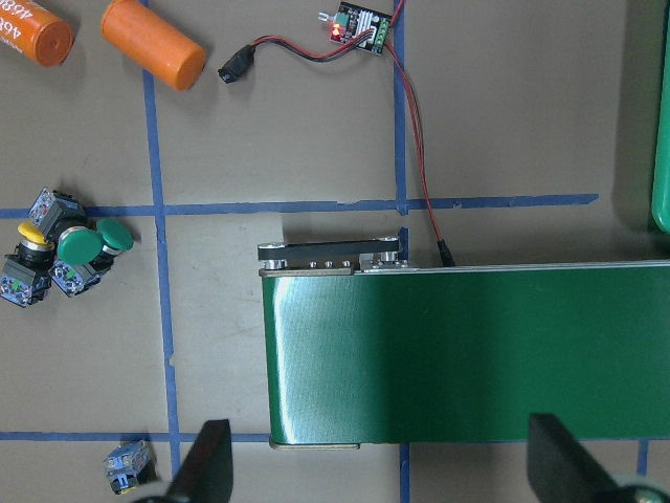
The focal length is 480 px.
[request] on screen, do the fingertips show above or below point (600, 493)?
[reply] above
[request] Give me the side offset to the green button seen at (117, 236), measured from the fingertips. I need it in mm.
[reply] 224 left
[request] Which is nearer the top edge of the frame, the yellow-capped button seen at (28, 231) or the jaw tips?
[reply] the yellow-capped button seen at (28, 231)
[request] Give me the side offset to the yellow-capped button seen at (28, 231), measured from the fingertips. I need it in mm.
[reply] 304 left
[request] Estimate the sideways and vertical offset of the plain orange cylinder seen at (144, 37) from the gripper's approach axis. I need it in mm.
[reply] 181 left, then 217 up
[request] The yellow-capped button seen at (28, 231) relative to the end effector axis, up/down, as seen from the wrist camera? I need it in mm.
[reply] 47 up
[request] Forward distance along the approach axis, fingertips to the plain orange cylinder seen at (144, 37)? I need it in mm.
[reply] 285
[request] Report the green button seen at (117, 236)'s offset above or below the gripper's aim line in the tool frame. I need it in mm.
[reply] 41 up
